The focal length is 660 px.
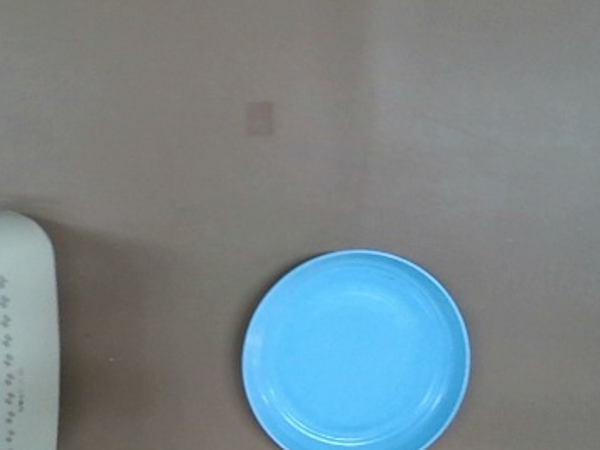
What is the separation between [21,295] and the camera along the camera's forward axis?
1.465 feet

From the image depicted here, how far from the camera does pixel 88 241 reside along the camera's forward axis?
0.558 m

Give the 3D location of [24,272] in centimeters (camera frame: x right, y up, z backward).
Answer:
(-20.1, -3.4, -45.8)

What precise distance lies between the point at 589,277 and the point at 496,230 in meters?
0.096

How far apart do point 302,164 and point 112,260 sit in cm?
18.7

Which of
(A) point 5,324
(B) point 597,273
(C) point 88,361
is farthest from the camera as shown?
(B) point 597,273

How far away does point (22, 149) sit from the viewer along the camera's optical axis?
0.548 meters

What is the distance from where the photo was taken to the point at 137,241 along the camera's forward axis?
1.848 ft

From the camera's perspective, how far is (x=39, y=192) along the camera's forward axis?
0.551 metres

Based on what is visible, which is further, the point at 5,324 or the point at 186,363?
the point at 186,363

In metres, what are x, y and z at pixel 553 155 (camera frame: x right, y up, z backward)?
(0.222, 0.060, -0.602)

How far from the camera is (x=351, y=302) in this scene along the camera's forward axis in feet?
1.904

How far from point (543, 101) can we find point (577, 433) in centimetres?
30.4

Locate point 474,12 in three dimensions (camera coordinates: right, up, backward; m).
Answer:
(0.149, 0.183, -0.589)

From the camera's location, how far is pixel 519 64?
0.595 metres

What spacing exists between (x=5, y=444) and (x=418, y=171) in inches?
15.64

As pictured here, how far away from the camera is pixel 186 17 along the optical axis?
560 millimetres

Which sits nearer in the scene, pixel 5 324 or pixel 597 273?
pixel 5 324

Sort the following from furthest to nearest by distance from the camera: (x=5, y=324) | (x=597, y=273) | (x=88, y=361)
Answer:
(x=597, y=273) → (x=88, y=361) → (x=5, y=324)

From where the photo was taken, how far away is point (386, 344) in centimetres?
58.7

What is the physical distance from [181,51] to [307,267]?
0.214 meters

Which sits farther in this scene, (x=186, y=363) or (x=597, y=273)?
(x=597, y=273)

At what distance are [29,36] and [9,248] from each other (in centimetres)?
20.6
